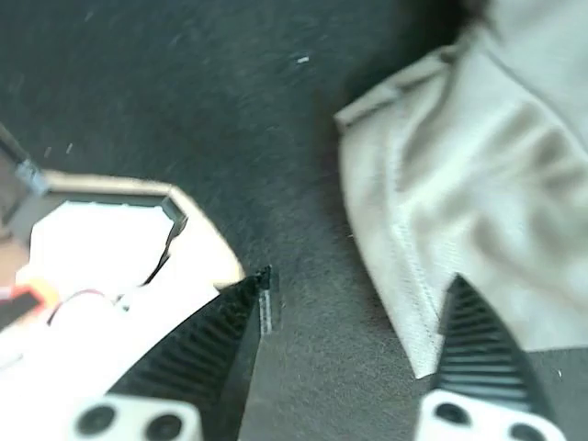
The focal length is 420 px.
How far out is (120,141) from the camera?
161 mm

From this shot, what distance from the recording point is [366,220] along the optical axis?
15.0 centimetres

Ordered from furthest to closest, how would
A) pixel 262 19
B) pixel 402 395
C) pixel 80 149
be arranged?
pixel 402 395 > pixel 80 149 > pixel 262 19

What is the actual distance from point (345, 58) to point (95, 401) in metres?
0.115

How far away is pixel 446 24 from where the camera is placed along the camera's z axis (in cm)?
12.8

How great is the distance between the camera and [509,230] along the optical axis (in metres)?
0.150

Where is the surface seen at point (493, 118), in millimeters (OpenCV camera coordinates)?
(67, -31, 137)

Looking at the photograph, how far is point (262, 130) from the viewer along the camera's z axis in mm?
151

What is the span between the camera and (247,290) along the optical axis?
120 mm

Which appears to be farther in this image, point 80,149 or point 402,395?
point 402,395

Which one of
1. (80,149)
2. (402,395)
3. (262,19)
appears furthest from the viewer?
(402,395)

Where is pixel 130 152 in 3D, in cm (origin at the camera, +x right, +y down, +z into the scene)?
(-6.2, -2.4, 16.3)

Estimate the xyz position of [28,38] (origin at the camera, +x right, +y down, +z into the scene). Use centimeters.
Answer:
(-9.1, -6.1, 14.5)

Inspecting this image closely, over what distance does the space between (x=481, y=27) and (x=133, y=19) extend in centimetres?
11.0

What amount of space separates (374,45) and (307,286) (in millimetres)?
102

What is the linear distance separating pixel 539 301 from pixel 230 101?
0.136 m

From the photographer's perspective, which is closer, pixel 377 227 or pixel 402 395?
pixel 377 227

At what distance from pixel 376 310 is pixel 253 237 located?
0.211ft

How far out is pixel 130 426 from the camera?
0.241 feet

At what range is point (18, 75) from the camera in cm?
15.2

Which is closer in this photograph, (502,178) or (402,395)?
(502,178)

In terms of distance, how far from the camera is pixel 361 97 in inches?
5.52

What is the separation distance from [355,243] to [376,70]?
0.068 m
